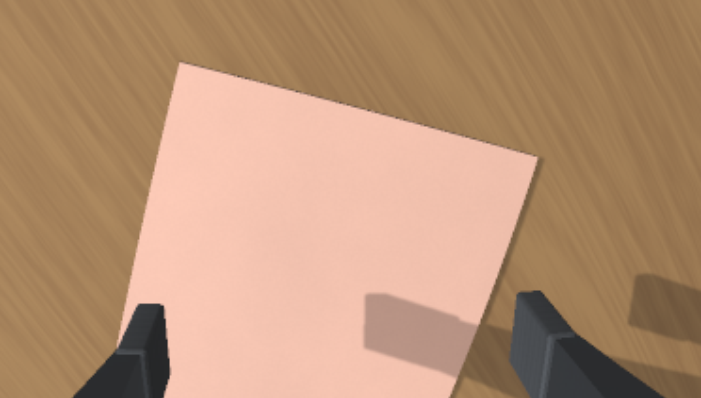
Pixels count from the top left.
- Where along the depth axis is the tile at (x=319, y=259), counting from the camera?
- Close to 17.5 centimeters.
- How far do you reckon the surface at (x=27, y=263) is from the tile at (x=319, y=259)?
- 7.7 centimeters
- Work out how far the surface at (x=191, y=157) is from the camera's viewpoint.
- 16.4 centimeters from the camera.
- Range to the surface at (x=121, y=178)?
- The camera is 16.6 centimeters from the surface at (x=121, y=178).
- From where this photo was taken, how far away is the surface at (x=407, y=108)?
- The camera is 17.0 centimeters from the surface at (x=407, y=108).
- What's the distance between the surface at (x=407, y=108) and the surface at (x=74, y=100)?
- They're about 8.2 centimeters apart.
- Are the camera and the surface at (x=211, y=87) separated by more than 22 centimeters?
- no
